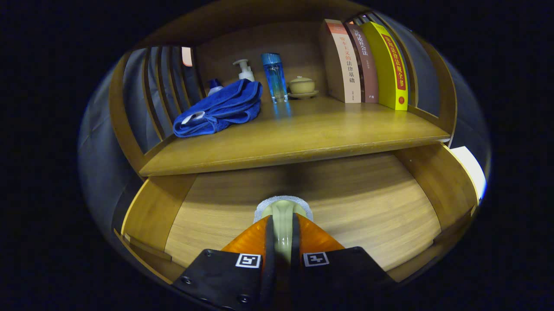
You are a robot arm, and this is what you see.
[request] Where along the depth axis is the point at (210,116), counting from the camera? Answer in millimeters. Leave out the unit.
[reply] 207
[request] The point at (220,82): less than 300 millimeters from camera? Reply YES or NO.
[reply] NO.
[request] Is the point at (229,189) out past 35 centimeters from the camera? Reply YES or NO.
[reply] NO.
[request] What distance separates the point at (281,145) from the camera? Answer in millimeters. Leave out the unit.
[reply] 147
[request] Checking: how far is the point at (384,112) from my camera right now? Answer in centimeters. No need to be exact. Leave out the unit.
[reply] 20
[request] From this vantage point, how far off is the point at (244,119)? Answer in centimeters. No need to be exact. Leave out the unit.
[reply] 24
